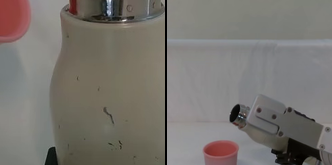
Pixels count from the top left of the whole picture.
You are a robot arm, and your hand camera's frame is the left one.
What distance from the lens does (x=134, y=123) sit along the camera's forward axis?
0.376ft

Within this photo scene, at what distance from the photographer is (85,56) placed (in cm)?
10.8

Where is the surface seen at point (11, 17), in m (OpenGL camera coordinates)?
(-0.044, 0.040, -0.167)

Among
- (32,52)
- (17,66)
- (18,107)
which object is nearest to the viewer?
(18,107)

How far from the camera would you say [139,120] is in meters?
0.11

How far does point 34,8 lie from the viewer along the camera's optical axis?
0.33 m

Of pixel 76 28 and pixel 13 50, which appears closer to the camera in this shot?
pixel 76 28

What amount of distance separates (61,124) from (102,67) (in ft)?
0.12

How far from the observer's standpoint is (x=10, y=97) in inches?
9.59

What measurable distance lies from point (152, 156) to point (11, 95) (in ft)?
0.51

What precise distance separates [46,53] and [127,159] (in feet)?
0.70

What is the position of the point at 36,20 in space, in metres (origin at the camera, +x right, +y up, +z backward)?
(-0.055, 0.075, -0.325)

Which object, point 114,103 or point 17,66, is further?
point 17,66

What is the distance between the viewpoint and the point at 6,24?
6.61 inches

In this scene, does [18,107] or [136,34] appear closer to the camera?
[136,34]

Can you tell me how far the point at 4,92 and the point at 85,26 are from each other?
0.513 ft

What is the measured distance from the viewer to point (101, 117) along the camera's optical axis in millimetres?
114

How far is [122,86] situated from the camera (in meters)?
0.11

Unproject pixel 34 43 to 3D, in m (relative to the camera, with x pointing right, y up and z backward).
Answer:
(-0.054, 0.044, -0.303)

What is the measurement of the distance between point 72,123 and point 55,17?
269 millimetres

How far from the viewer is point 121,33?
0.327ft

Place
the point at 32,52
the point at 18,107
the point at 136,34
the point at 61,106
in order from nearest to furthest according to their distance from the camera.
the point at 136,34 → the point at 61,106 → the point at 18,107 → the point at 32,52
